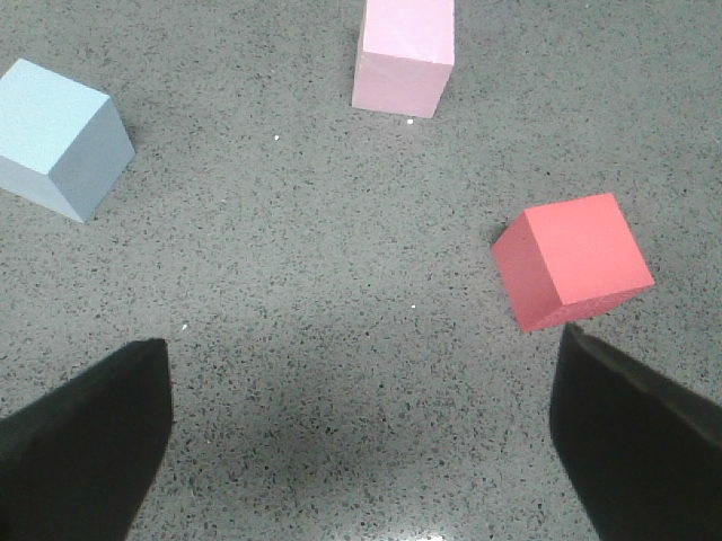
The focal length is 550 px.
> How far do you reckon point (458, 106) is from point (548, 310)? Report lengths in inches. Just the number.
7.3
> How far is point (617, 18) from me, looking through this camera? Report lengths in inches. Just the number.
19.4
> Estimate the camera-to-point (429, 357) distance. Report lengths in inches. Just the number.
13.7
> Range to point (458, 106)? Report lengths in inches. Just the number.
17.0
